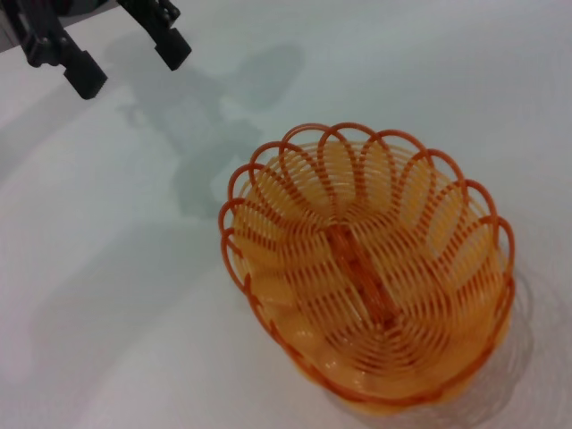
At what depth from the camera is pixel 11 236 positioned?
1.335 ft

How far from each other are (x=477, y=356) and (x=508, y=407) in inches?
1.80

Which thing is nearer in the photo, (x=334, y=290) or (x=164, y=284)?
(x=334, y=290)

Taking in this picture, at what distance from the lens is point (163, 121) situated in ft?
1.573

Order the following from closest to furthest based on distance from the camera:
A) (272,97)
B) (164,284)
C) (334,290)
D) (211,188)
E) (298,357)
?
1. (298,357)
2. (334,290)
3. (164,284)
4. (211,188)
5. (272,97)

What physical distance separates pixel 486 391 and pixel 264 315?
4.54 inches

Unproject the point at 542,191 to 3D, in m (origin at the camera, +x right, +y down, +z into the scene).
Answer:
(0.160, -0.016, 0.350)

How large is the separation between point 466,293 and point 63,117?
40.5cm

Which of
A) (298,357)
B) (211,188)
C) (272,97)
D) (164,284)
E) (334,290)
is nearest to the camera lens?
(298,357)

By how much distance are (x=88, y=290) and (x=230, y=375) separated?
122 millimetres

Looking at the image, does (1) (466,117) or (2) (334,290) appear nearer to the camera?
(2) (334,290)

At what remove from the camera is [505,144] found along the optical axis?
0.387 metres

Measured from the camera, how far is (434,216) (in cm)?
30.3

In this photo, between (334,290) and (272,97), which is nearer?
(334,290)

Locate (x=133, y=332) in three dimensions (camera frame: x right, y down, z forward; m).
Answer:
(-0.095, 0.070, 0.328)

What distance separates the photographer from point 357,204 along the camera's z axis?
337 mm

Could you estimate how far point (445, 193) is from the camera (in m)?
0.298

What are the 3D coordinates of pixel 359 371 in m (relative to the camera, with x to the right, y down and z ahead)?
(0.033, 0.075, 0.264)

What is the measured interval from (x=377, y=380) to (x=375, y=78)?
291mm

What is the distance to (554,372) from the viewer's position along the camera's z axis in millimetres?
269

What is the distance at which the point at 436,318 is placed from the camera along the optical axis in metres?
0.276

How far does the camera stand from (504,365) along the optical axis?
27.5 centimetres

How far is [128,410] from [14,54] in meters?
0.491
